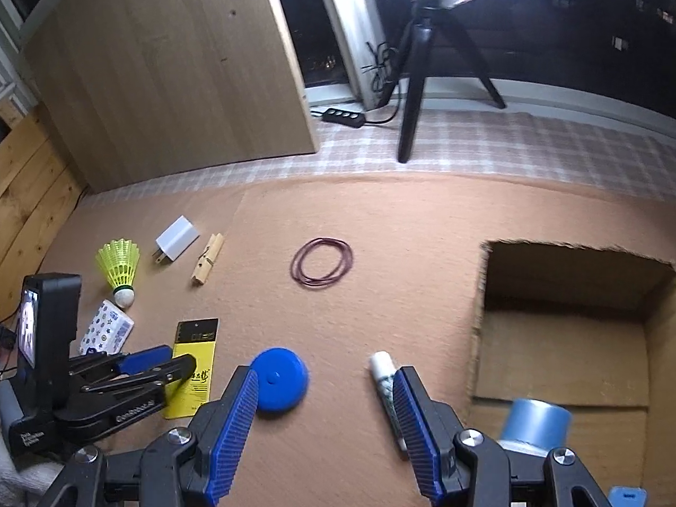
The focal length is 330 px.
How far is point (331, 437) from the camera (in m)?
0.218
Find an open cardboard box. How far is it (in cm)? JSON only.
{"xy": [582, 361], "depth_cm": 17.8}
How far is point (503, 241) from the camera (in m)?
0.182
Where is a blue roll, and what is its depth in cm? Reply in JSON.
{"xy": [537, 423], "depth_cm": 15.4}
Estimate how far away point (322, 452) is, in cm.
21.4
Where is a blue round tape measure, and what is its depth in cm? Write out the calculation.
Position in the image: (280, 389)
Edges: (275, 346), (286, 412)
Size in the image = √((286 - 275)² + (412 - 346)²) = 67 px
Real size ≈ 5.2 cm
Distance = focal length × real size / size in the image = 330 × 5.2 / 67 = 25.6 cm
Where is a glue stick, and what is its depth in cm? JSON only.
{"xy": [384, 373], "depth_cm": 21.7}
